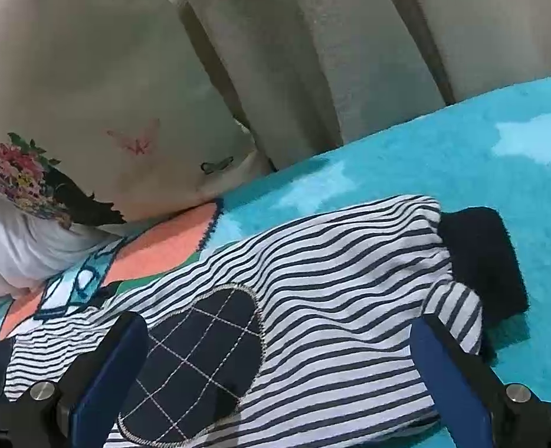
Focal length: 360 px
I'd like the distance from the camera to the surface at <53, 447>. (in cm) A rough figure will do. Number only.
5
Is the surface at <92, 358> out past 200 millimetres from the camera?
no
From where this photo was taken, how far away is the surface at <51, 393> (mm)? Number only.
67
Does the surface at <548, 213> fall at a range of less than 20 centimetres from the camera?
yes
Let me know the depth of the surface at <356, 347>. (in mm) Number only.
134
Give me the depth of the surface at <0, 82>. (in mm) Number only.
194
